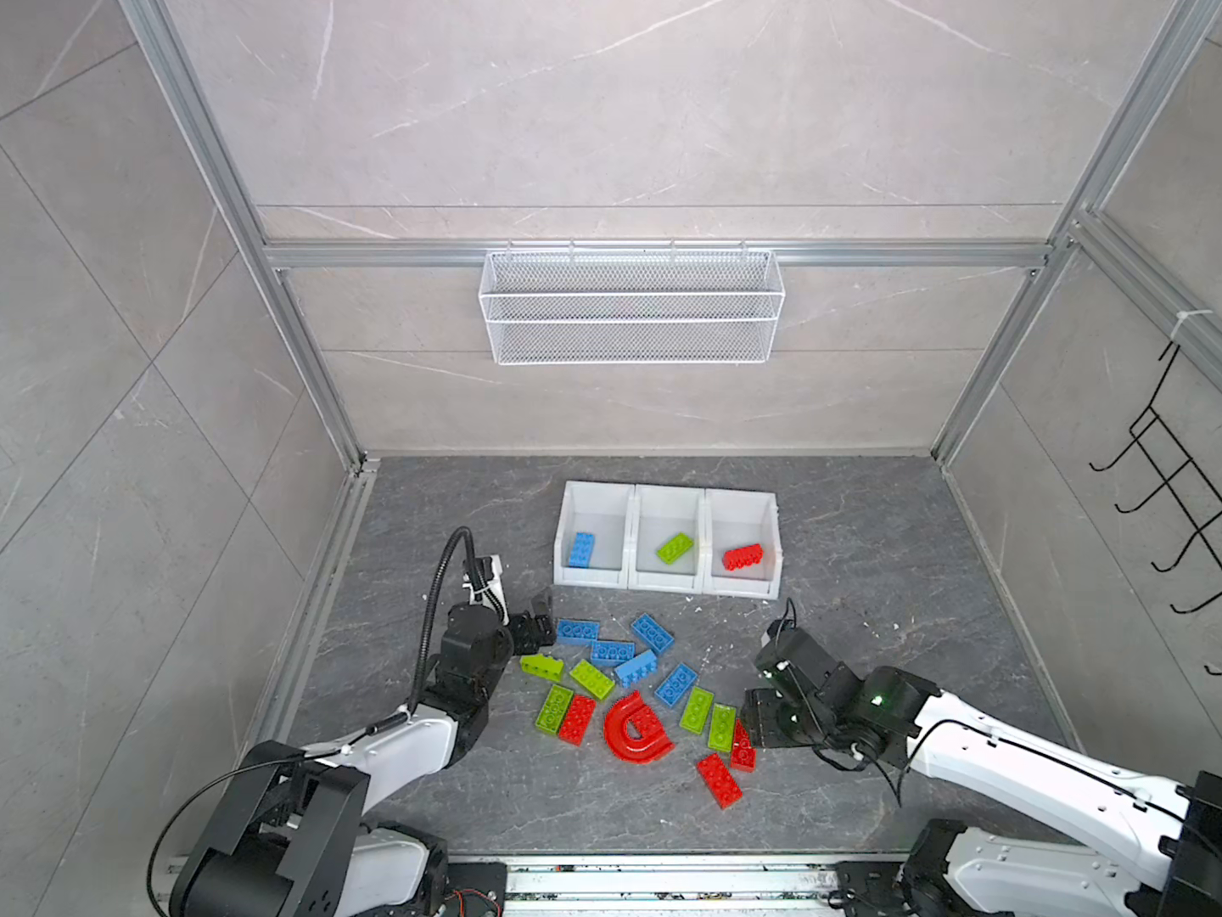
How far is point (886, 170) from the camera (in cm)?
86.4
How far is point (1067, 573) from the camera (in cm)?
96.5
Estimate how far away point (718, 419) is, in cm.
121.3
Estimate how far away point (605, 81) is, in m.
0.773
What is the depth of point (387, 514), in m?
1.144
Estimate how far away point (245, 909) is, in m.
0.413
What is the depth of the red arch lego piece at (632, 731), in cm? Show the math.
Edges: (612, 701), (653, 761)
Real span ~ 9.9 cm
Span in the image = sqrt((653 - 612)**2 + (761 - 701)**2) = 73 px
Focal length ~ 620 px
Depth = focal length * real span / span in the image = 620 * 9.9 / 73 = 84.1 cm
